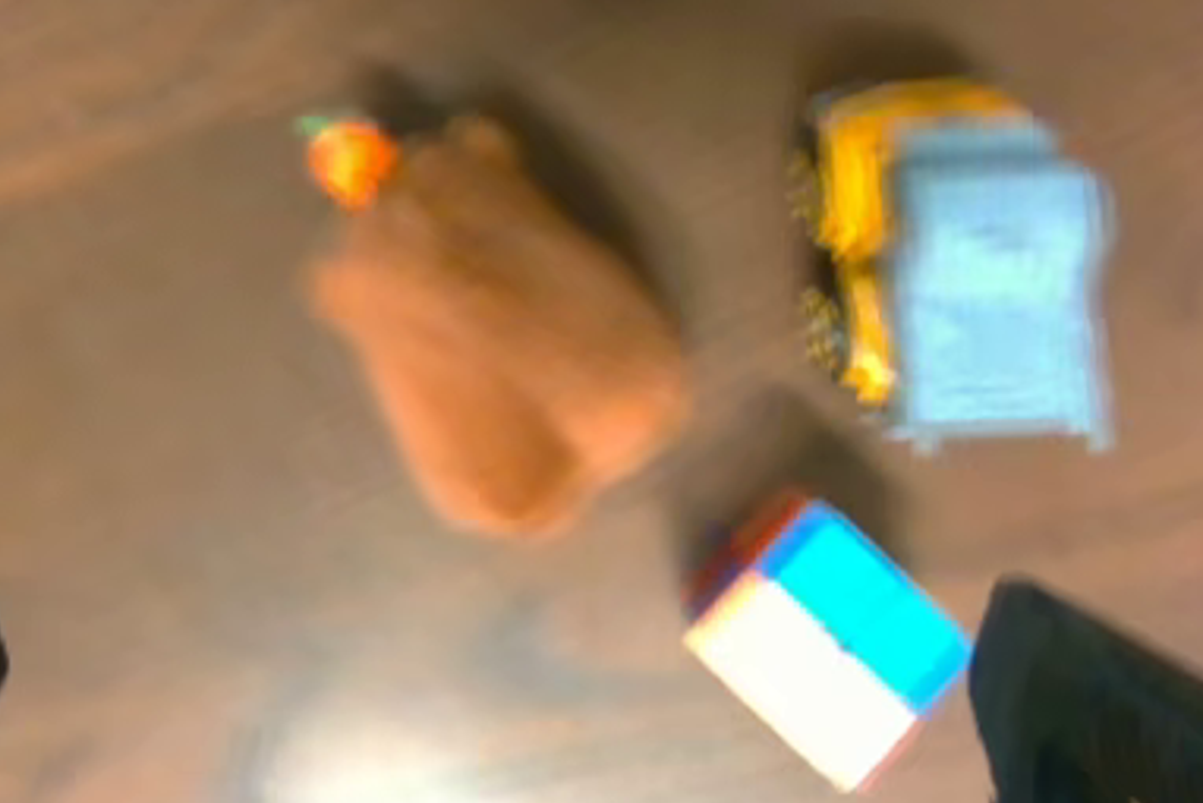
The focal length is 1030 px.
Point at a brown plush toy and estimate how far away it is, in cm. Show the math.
Location: (502, 325)
Opposite edges: (400, 155), (596, 493)
Span in pixels = √((596 - 400)² + (493 - 155)²) = 391 px
Actual span ≈ 10.6 cm
Distance = focal length · actual span / span in pixels = 1030 · 10.6 / 391 = 27.9 cm
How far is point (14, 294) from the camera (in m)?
0.35
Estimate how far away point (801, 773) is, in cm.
30.6
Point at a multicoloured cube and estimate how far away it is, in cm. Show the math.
Location: (826, 637)
Opposite edges: (753, 710), (892, 565)
Span in pixels = √((892 - 753)² + (710 - 565)²) = 201 px
Actual span ≈ 5.2 cm
Distance = focal length · actual span / span in pixels = 1030 · 5.2 / 201 = 26.6 cm
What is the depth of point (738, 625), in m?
0.27
